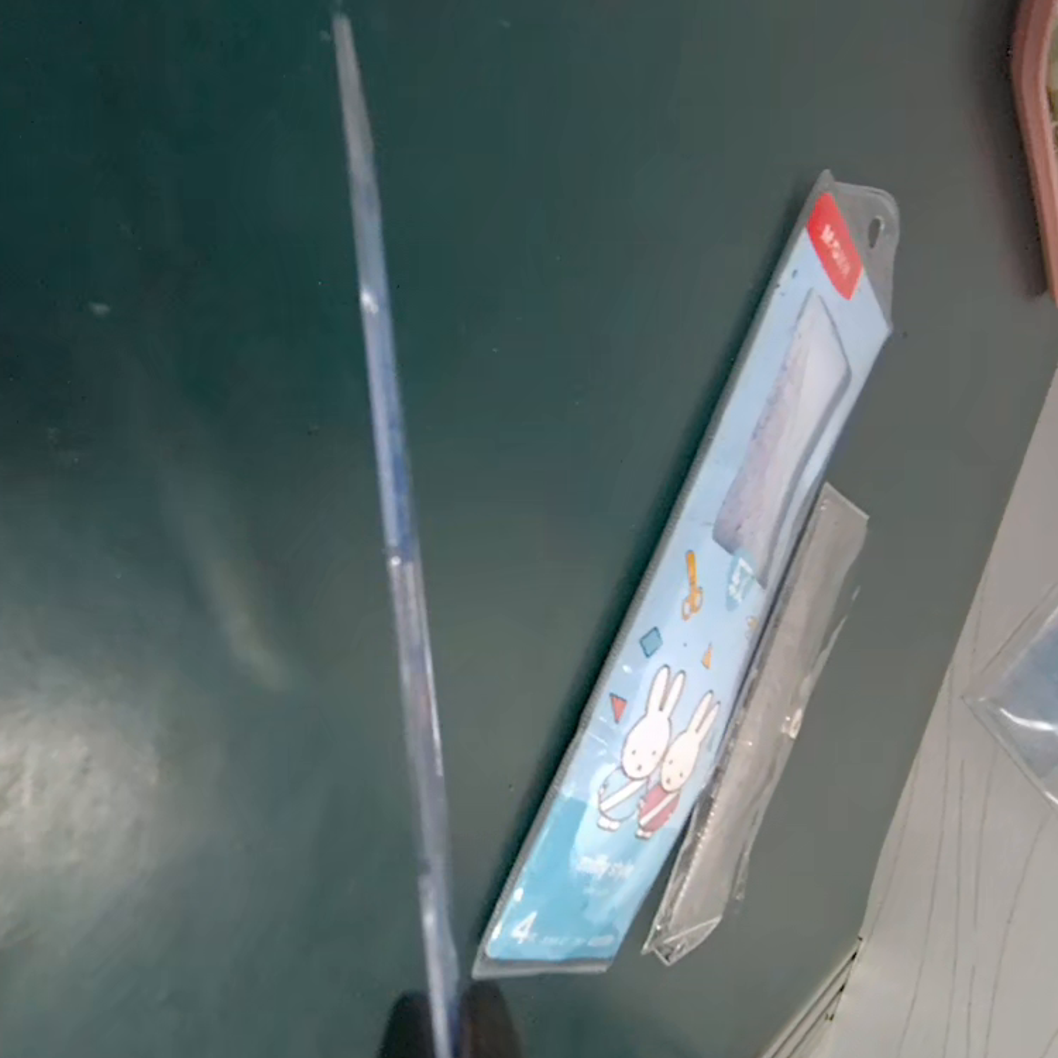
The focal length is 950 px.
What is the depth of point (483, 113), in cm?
15.3
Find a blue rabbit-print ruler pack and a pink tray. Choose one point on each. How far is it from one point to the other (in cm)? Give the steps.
Blue rabbit-print ruler pack: pixel (646, 745), depth ≈ 26.9 cm
Pink tray: pixel (1023, 45), depth ≈ 34.8 cm
Gap in the image plane ≈ 27.1 cm
Depth gap = 34.8 - 26.9 = 7.9 cm
Total distance = sqrt(gap in the image plane^2 + depth gap^2) = sqrt(27.1^2 + 7.9^2) = 28.2 cm
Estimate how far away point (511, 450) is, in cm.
18.8
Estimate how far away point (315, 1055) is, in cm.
20.2
